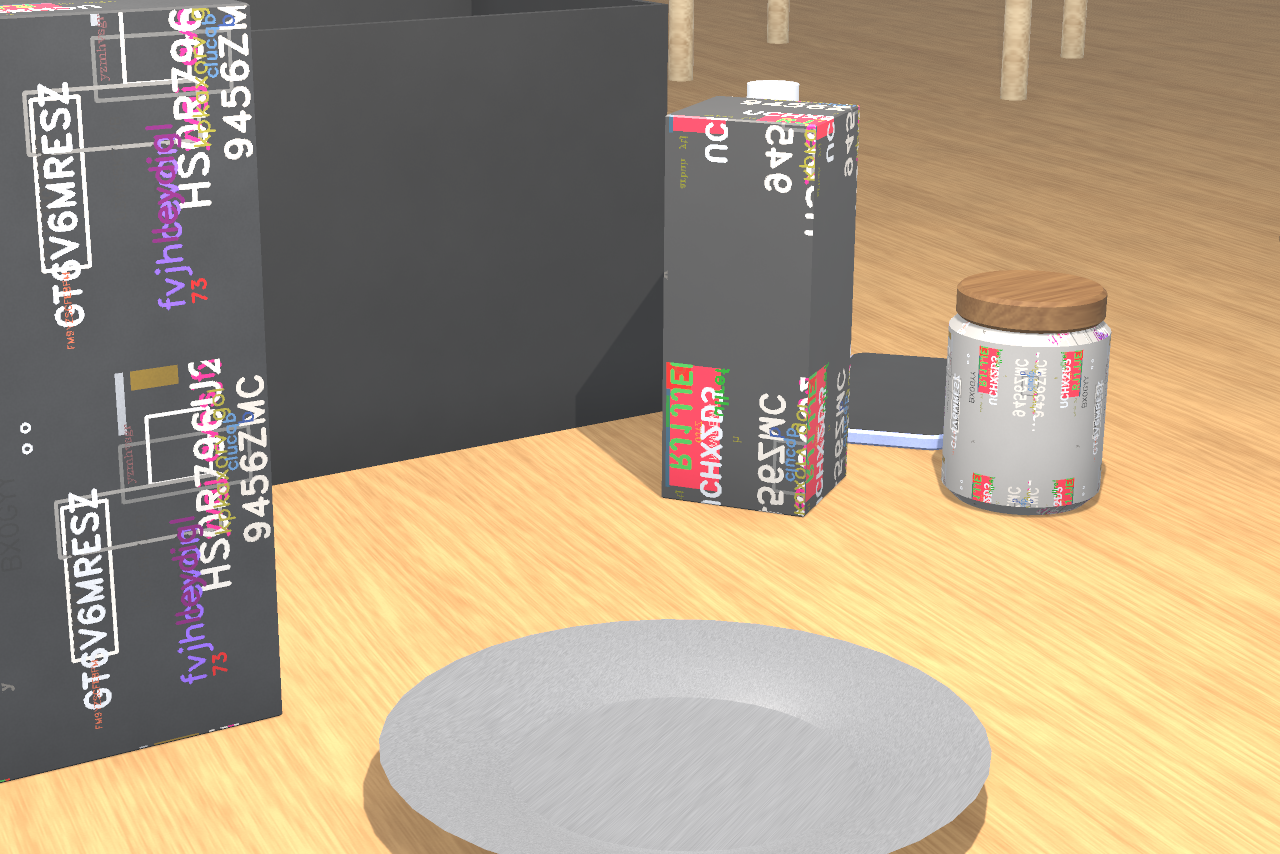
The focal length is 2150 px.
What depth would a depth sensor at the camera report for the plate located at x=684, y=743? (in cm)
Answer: 76.6 cm.
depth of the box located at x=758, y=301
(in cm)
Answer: 98.9 cm.
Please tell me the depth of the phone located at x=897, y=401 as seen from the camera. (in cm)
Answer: 116.9 cm.
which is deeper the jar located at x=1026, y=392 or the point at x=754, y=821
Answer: The jar located at x=1026, y=392.
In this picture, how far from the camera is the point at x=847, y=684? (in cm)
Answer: 79.7 cm.
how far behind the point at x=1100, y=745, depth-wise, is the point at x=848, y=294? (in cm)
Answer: 25.9 cm.
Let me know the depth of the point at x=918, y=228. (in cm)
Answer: 165.4 cm.
